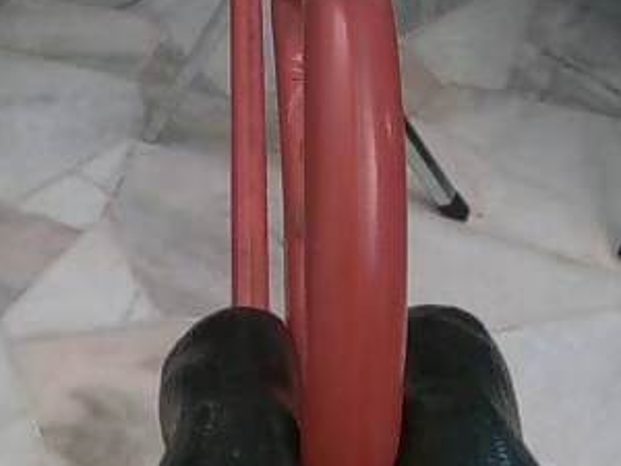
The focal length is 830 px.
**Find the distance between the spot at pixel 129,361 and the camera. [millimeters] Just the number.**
821

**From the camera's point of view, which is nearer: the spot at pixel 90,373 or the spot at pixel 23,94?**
spot at pixel 90,373

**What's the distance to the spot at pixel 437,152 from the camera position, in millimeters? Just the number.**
995

